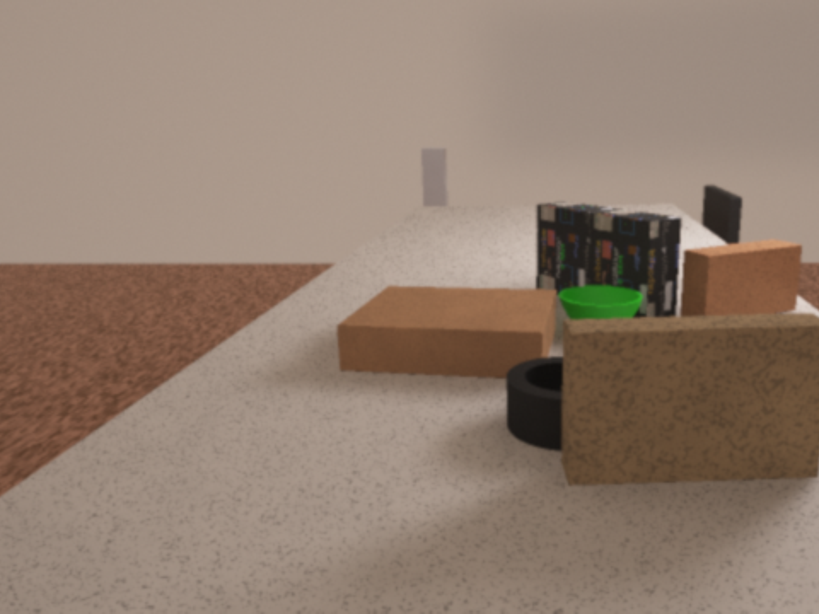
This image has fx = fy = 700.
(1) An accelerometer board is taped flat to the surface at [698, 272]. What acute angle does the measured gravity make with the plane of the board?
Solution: 0°
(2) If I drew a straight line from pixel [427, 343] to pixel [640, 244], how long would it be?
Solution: 13.7 inches
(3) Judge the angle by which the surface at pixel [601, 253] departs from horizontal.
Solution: 90°
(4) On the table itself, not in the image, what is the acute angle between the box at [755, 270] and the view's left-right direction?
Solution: 18°
